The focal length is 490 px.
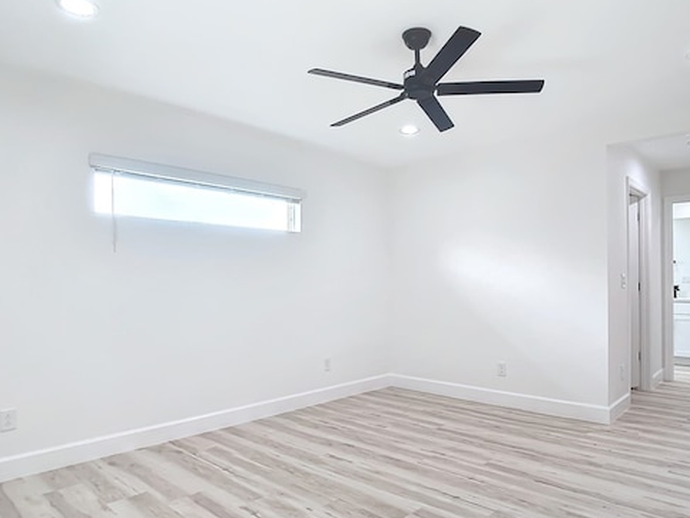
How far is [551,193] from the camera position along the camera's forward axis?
4.25 meters

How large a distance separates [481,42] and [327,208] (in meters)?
2.41

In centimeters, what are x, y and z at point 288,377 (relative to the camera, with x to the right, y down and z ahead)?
(-50, 105, 427)

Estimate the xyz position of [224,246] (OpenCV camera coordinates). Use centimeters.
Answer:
(-95, -9, 383)

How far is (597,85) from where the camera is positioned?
3126mm

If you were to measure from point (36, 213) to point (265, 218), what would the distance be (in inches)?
67.4

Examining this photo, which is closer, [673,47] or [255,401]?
[673,47]

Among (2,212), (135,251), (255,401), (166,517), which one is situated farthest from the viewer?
(255,401)

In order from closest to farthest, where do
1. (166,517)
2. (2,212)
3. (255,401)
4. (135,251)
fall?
1. (166,517)
2. (2,212)
3. (135,251)
4. (255,401)

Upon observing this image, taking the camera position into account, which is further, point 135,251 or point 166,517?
point 135,251

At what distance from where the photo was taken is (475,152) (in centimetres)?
470

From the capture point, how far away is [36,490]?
101 inches

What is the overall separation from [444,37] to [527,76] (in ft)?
2.47

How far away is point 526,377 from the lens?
4.30 meters

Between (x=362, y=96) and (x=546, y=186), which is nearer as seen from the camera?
(x=362, y=96)

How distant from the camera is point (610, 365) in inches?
155

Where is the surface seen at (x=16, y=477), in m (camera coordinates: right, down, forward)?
(-1.88, 1.25, 2.72)

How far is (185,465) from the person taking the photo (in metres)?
2.92

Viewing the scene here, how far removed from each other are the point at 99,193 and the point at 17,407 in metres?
1.38

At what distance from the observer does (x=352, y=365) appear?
4.91 metres

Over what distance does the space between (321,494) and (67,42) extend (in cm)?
273

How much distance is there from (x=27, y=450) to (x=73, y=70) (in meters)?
2.26

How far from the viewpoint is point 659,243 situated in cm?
548
